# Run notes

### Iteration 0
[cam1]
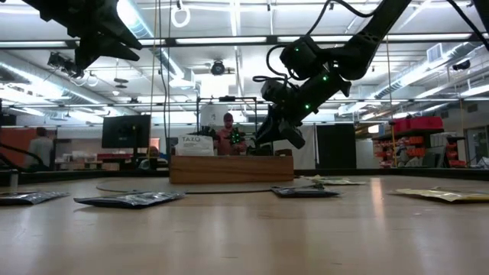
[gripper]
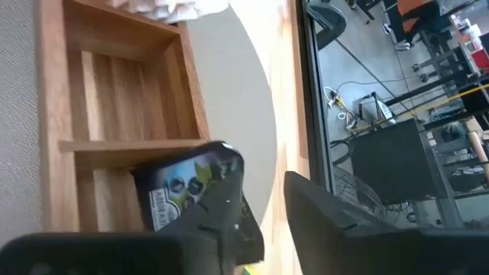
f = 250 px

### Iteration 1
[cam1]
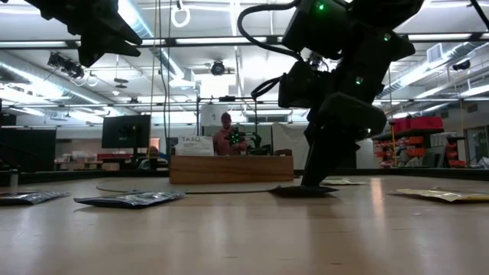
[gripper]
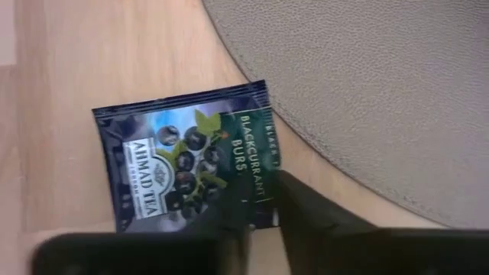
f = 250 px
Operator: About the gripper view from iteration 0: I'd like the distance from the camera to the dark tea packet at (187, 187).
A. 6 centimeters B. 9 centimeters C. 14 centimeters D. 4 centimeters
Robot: C
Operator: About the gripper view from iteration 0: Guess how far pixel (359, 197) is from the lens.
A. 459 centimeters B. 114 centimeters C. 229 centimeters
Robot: B
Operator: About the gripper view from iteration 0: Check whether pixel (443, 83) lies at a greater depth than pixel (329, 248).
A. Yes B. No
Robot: A
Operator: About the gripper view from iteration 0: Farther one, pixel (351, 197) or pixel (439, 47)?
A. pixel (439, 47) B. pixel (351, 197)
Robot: A
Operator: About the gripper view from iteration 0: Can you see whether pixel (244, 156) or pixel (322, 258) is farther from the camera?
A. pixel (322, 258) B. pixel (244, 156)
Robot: B
